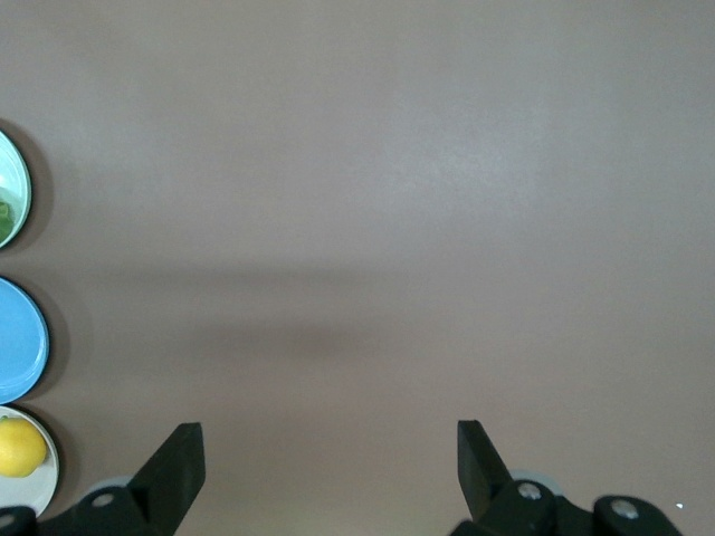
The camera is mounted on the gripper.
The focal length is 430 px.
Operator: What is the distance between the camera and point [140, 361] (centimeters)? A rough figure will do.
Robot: about 63 centimeters
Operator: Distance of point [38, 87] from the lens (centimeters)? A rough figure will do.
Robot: about 59 centimeters
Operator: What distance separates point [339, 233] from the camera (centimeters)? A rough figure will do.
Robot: about 58 centimeters
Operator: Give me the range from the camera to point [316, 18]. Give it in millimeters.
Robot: about 547 millimeters
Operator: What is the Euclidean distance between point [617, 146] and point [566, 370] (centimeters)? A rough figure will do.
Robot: about 30 centimeters
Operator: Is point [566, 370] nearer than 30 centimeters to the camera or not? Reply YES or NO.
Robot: NO
